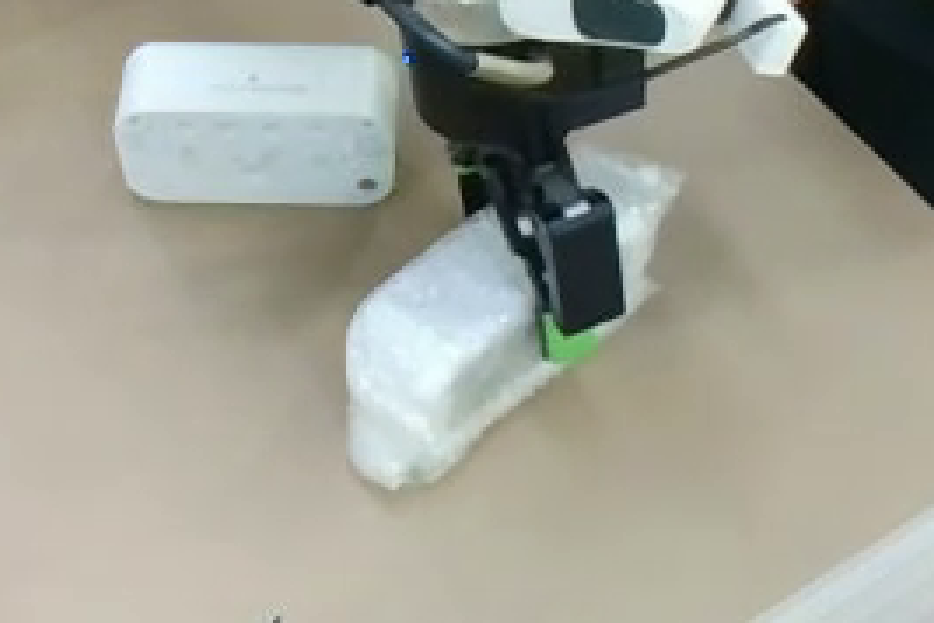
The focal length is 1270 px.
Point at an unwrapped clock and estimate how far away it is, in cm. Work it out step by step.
Position in the image: (260, 120)
Opposite edges: (113, 124), (397, 124)
Apparent span = 397 - 113 = 284 px
Physical span ≈ 13.6 cm
Depth = focal length · physical span / apparent span = 1270 · 13.6 / 284 = 60.8 cm
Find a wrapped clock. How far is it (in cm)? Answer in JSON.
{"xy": [470, 344], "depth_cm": 50.1}
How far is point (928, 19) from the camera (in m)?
0.774
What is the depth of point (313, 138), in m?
0.591
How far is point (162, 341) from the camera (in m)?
0.575
